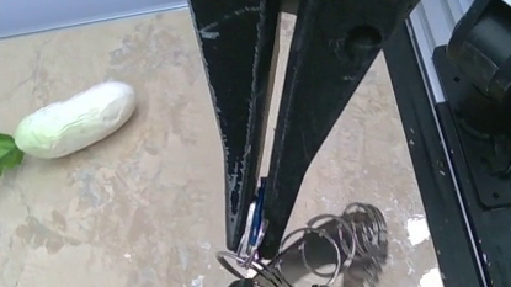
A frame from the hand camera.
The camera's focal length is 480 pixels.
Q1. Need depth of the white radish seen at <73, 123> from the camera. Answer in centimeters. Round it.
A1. around 49 cm

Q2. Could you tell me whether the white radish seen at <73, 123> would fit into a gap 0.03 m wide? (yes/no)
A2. no

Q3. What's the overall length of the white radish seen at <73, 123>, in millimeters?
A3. around 128 mm

